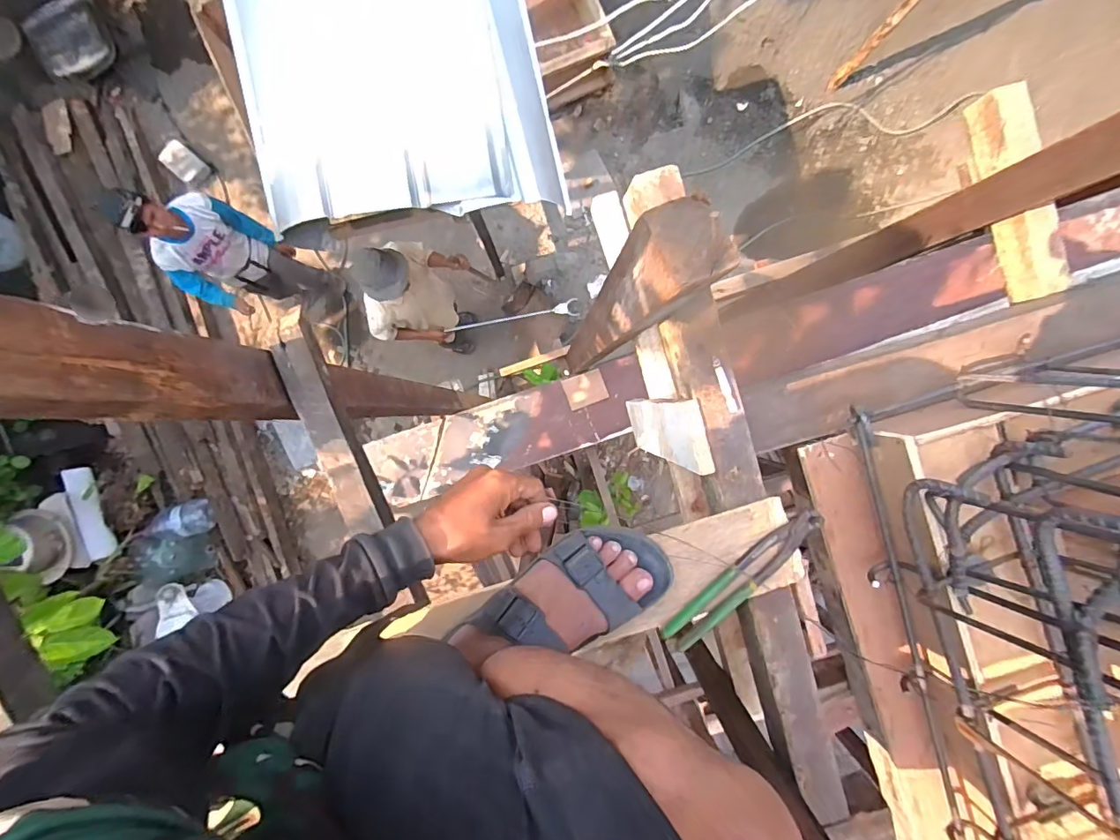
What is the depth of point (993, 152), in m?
0.773
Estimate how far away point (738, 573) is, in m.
0.551
